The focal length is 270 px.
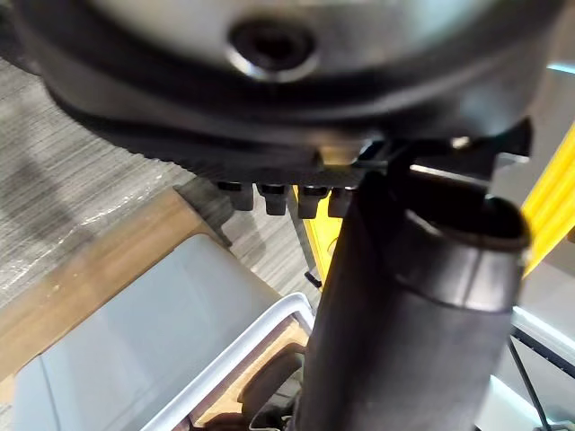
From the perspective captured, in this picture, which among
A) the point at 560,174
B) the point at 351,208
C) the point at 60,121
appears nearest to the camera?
the point at 351,208

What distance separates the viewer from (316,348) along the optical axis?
0.070m

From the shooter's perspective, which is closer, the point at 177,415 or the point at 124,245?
the point at 177,415

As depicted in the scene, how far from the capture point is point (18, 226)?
1.899 ft

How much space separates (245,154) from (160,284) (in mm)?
614

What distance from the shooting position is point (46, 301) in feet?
2.144

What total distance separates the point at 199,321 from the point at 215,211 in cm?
52.6

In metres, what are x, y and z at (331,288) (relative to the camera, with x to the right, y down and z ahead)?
(0.008, 0.014, 0.065)

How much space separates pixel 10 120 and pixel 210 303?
50.1 centimetres

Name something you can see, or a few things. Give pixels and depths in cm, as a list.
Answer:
- bin wall (162, 314): 54.0 cm

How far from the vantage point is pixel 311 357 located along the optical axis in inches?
2.86

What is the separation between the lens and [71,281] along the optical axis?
0.663m

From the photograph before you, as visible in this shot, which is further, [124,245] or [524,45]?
[124,245]

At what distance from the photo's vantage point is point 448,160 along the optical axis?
53 mm

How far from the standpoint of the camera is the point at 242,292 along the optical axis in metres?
0.499

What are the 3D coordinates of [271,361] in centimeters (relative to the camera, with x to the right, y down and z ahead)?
(-5.0, 23.3, 48.2)

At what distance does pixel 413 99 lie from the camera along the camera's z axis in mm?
46

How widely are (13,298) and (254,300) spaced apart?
641 mm
